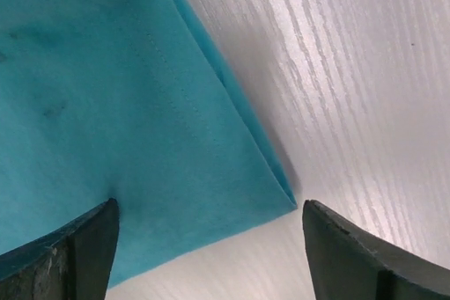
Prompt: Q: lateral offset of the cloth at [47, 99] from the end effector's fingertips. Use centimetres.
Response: 5.5 centimetres left

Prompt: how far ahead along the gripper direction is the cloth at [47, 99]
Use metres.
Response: 0.018 metres

